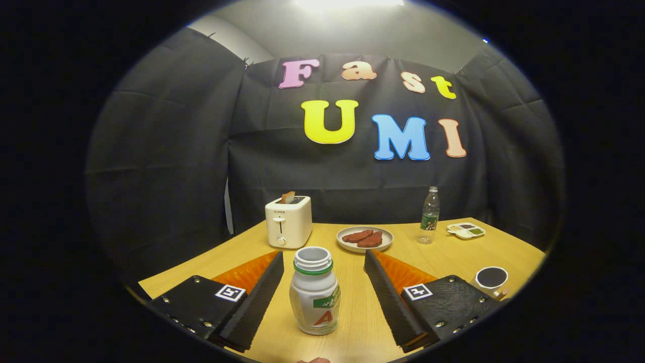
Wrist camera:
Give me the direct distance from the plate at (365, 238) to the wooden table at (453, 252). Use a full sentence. The distance from the plate at (365, 238) to the wooden table at (453, 252) is 13.2 inches.
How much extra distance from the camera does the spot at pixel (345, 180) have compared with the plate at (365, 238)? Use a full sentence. The range offset of the spot at pixel (345, 180) beyond the plate at (365, 238) is 11.2 inches.
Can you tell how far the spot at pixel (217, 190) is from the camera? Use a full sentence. The spot at pixel (217, 190) sits 29.5 inches from the camera.
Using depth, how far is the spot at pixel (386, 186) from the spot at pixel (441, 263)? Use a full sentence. The Euclidean distance from the spot at pixel (386, 186) to the spot at pixel (441, 263) measures 21.6 inches.
